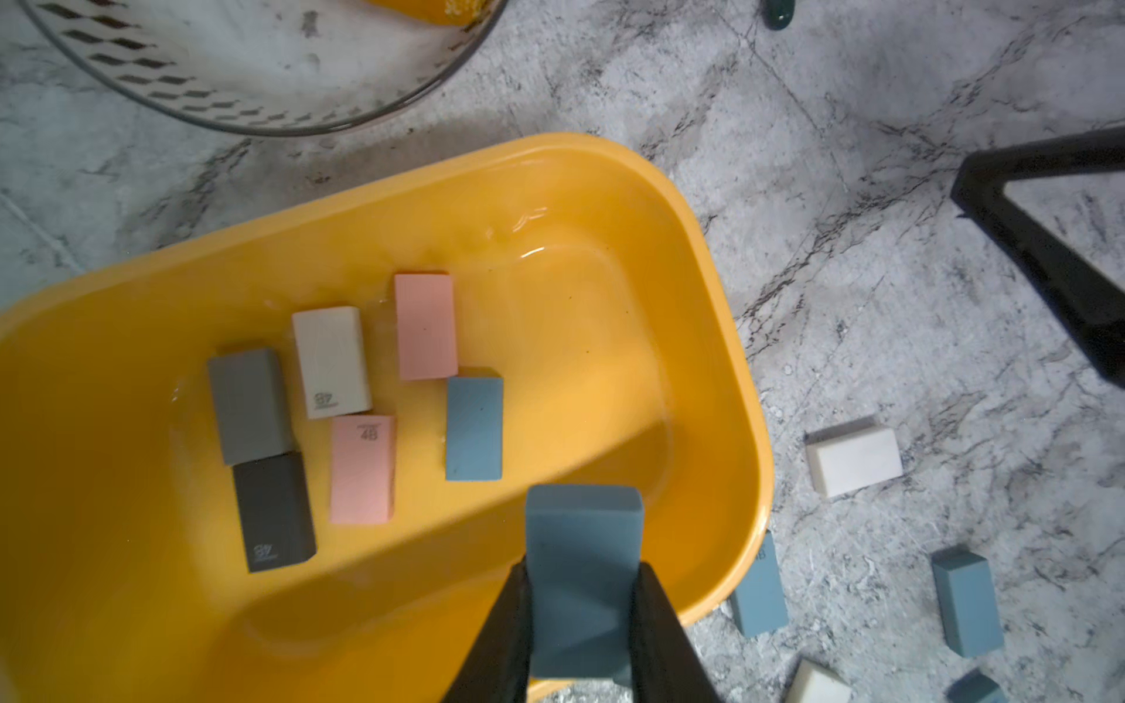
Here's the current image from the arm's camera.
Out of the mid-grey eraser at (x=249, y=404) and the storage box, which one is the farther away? mid-grey eraser
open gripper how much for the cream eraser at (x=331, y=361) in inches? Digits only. 1.0
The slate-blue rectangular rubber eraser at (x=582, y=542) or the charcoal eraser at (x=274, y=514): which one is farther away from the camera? charcoal eraser
